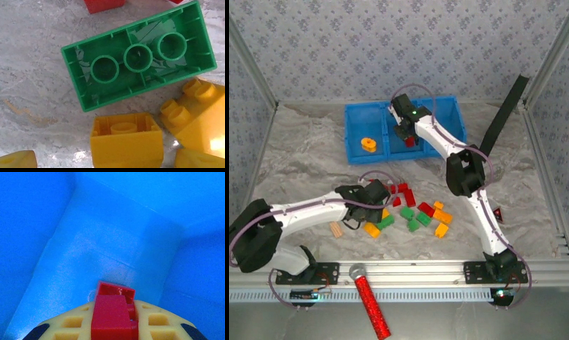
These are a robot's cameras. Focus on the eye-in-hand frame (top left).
[INFO] planar fingertip move to the small yellow brick at (125, 144) (centimeters): 1 right and 1 up
[INFO] the sloped yellow brick at (212, 122) lateral offset from jaws (centimeters): 5 right
[INFO] in-plane offset from the gripper axis to the upturned green brick at (138, 55) (centimeters): 2 right and 4 up
[INFO] Fingers up or down in cam image for the sloped yellow brick at (212, 122): up
[INFO] estimated depth of the sloped yellow brick at (212, 122) (centimeters): 9
